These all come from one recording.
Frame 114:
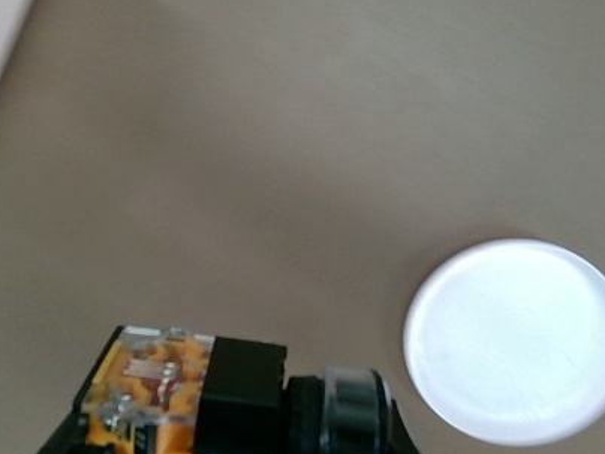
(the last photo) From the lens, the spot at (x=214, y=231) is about 531 millimeters away.
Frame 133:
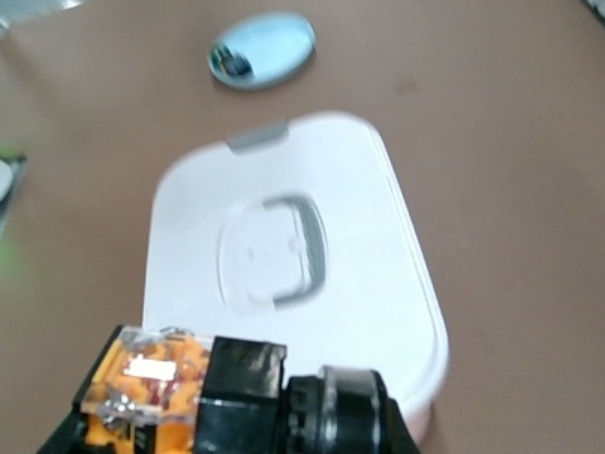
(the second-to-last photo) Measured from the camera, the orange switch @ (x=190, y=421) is 116 millimeters away.
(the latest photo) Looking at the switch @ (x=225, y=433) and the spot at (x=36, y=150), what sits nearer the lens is the switch @ (x=225, y=433).
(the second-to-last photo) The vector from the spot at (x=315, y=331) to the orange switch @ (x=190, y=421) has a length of 430 millimeters.
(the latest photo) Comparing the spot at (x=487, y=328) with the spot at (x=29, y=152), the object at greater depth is the spot at (x=29, y=152).
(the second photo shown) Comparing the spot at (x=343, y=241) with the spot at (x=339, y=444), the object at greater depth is the spot at (x=343, y=241).
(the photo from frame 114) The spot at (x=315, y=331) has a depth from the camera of 541 millimeters.
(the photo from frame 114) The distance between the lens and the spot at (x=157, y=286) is 547 millimeters.
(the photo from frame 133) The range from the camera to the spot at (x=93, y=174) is 896 millimeters.
